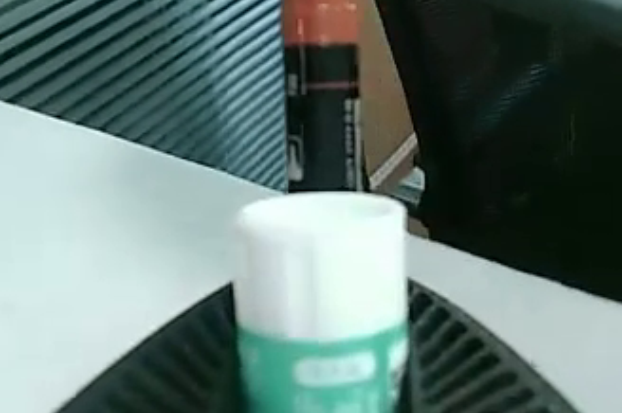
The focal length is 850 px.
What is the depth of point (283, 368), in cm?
10.7
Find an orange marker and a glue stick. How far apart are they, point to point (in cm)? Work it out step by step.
Orange marker: pixel (325, 150), depth ≈ 12.5 cm
Glue stick: pixel (321, 283), depth ≈ 10.5 cm
Offset across the image ≈ 1.6 cm
Depth offset = 12.5 − 10.5 = 2.0 cm
Distance = √(offset across the image² + depth offset²) = √(1.6² + 2.0²) = 2.6 cm
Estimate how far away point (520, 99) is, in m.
0.53
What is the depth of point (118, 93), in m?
0.97
